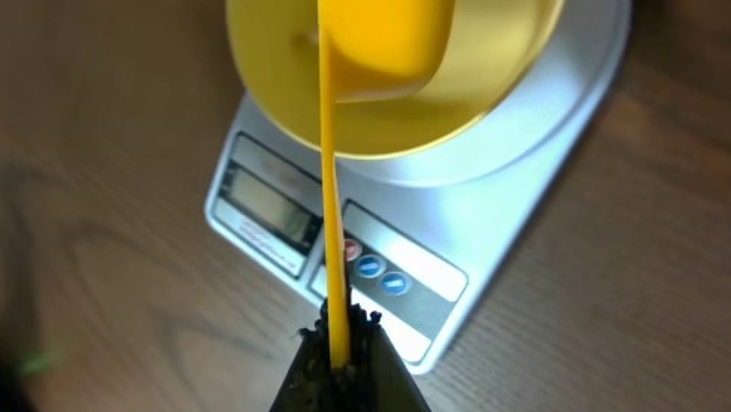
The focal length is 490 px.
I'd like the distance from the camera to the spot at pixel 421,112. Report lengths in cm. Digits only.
18.1

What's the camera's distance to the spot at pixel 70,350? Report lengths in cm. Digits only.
35.3

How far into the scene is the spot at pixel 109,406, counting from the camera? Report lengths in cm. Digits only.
34.0

